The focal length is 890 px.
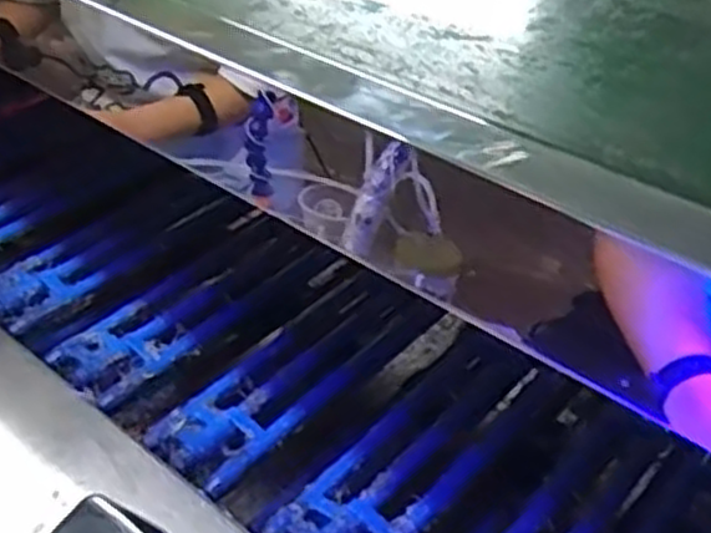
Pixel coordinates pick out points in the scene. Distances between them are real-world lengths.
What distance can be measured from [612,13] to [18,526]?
554mm

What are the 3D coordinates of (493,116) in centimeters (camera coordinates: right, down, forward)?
(7.1, -7.8, 46.2)

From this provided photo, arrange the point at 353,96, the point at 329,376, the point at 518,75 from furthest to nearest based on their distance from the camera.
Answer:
the point at 329,376, the point at 518,75, the point at 353,96

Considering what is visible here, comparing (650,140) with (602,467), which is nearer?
(650,140)

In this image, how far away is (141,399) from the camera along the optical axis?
0.816 m

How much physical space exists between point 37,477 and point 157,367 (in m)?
0.188

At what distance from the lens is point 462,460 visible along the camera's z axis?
2.501ft

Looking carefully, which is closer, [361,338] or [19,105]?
[361,338]

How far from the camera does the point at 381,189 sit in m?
0.900

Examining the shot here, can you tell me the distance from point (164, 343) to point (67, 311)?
0.418ft

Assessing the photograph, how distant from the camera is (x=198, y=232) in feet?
3.262

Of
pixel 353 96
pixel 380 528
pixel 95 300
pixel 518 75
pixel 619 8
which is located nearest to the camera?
pixel 353 96

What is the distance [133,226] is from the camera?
1022 millimetres

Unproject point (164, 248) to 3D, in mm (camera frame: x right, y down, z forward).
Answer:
(-215, -21, 984)

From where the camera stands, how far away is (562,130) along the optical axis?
46.0 cm

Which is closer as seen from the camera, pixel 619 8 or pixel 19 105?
pixel 619 8

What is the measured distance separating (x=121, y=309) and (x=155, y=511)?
0.305 meters

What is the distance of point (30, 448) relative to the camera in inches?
27.76

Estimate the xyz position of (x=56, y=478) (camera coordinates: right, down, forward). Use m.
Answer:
(-0.232, 0.165, 0.683)

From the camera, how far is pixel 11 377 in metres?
0.771

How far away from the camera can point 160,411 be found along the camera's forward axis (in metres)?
0.816

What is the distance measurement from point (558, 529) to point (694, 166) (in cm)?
37.9

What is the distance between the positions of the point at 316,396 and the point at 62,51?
0.770m
